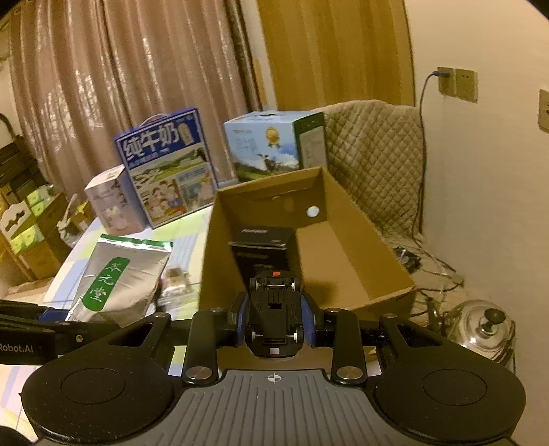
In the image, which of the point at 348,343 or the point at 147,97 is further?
the point at 147,97

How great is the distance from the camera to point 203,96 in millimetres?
1382

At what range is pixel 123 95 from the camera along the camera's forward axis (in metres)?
1.26

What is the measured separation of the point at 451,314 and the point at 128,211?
2.915 feet

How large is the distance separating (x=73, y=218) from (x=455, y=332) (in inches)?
65.12

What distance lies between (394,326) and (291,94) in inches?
31.17

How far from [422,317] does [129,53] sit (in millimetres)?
1987

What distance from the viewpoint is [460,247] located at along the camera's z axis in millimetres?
705

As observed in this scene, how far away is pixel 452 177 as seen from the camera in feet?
2.23

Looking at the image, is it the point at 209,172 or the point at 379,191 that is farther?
the point at 379,191

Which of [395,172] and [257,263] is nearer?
[257,263]

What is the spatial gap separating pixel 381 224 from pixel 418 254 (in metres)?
0.18

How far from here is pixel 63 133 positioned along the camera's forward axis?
4.309ft

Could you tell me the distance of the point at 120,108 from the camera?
4.237ft

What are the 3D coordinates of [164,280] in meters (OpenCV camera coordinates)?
(-0.210, 0.083, 0.462)

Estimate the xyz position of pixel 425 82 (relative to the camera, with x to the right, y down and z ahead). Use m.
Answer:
(0.508, -0.516, 0.633)

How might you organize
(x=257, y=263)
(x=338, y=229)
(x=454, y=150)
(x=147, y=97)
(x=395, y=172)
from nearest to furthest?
(x=257, y=263) < (x=338, y=229) < (x=454, y=150) < (x=395, y=172) < (x=147, y=97)

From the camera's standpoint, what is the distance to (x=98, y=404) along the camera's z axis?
0.04m

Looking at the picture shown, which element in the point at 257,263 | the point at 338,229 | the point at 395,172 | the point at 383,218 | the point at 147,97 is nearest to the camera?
the point at 257,263

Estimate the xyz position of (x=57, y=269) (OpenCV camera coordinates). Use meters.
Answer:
(-1.222, 0.178, 1.072)

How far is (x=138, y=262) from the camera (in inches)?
7.75

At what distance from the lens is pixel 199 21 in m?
1.10

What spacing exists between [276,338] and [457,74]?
815 mm
